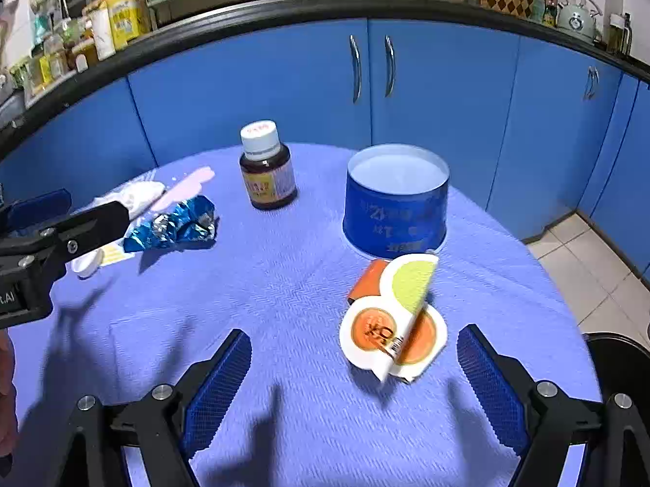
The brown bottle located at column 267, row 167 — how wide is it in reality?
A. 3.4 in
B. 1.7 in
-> B.
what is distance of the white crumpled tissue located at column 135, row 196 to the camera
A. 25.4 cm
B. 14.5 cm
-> A.
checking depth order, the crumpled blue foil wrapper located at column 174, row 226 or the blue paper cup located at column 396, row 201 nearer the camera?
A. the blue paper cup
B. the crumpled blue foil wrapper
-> A.
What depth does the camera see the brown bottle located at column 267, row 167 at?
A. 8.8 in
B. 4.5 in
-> A.
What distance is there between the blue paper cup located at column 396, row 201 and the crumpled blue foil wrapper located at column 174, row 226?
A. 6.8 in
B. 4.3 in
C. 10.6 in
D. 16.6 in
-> A.
